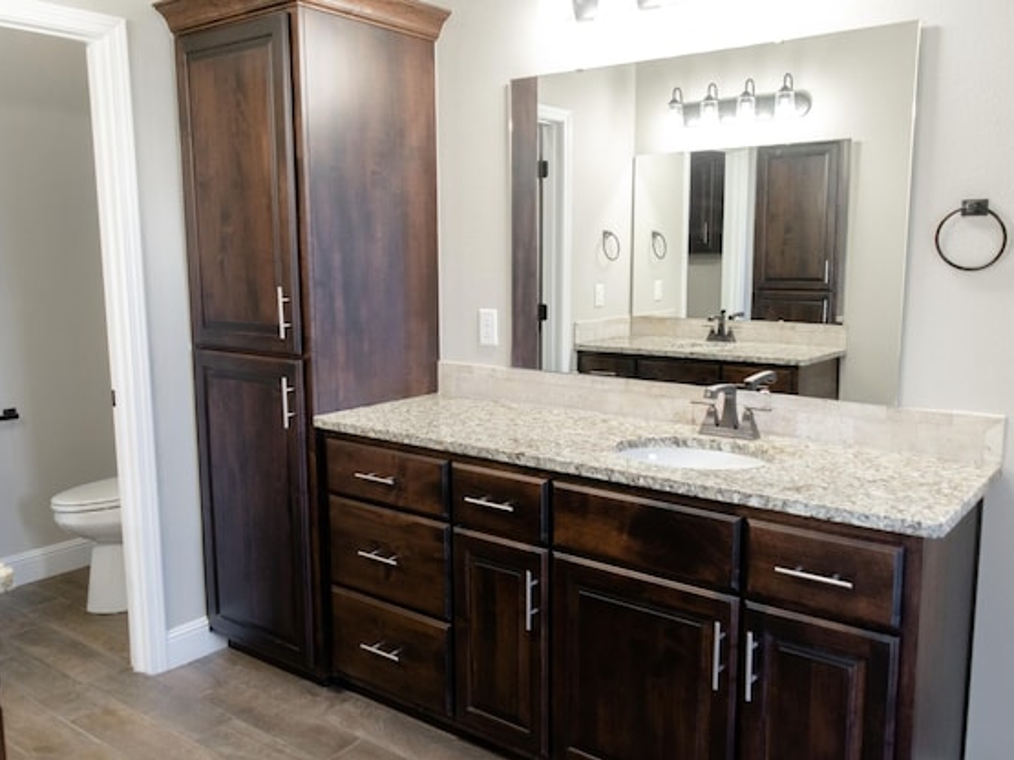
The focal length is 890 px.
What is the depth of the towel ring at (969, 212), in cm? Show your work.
Opposite edges: (933, 236), (1009, 236)
True size ≈ 17.3 cm
Size in the image = 1009 − 933 = 76 px
Depth = focal length × true size ÷ size in the image = 890 × 17.3 ÷ 76 = 202.6 cm
